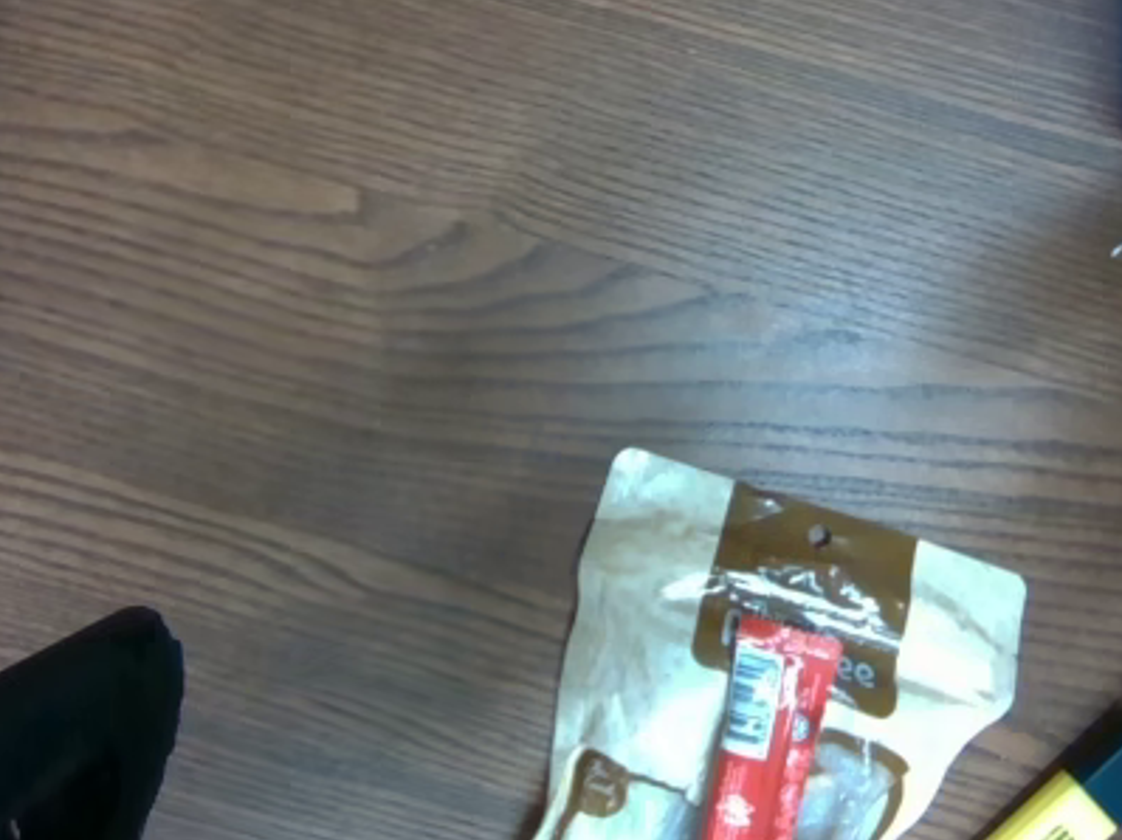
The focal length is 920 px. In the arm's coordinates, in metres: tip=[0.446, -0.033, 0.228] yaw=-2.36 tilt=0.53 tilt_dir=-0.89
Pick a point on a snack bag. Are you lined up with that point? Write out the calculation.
Snack bag: at (711, 551)
Going straight down, the gripper lands at: (616, 481)
Gap right in the picture ≈ 0.033 m
Gap up in the picture ≈ -0.023 m
Picture right, in the arm's axes = (cos(yaw), sin(yaw)) = (cos(-2.36), sin(-2.36)) = (-0.710, -0.704)
Picture up, in the arm's axes = (-sin(yaw), cos(yaw)) = (0.704, -0.710)
Move = gap right × picture right + gap up × picture up = 0.033 × (-0.710, -0.704) + (-0.023) × (0.704, -0.710) = (-0.040, -0.007) m
Goal = tip + move = (0.446, -0.033) + (-0.040, -0.007) = (0.406, -0.040) m
Length of the move = √((-0.040)² + (-0.007)²) = 0.041 m
Lined up (within 0.02 m)? 0.041 ≥ 0.02, so no
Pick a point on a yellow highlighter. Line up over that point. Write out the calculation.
Yellow highlighter: at (1092, 793)
Going straight down, the gripper lands at: (616, 481)
Gap right in the picture ≈ 0.165 m
Gap up in the picture ≈ -0.106 m
Picture right, in the arm's axes = (cos(yaw), sin(yaw)) = (cos(-2.36), sin(-2.36)) = (-0.710, -0.704)
Picture up, in the arm's axes = (-sin(yaw), cos(yaw)) = (0.704, -0.710)
Move = gap right × picture right + gap up × picture up = 0.165 × (-0.710, -0.704) + (-0.106) × (0.704, -0.710) = (-0.192, -0.041) m
Goal = tip + move = (0.446, -0.033) + (-0.192, -0.041) = (0.254, -0.074) m
Length of the move = √((-0.192)² + (-0.041)²) = 0.196 m
Lined up before moving (within 0.02 m)? 0.196 ≥ 0.02, so no
